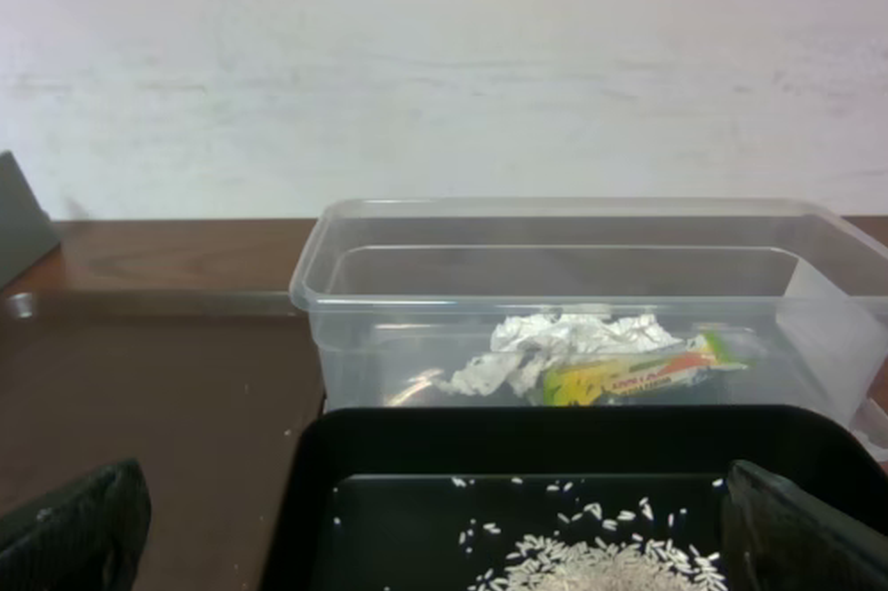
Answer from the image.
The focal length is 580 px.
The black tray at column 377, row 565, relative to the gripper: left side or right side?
Left
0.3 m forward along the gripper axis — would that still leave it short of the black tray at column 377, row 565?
No
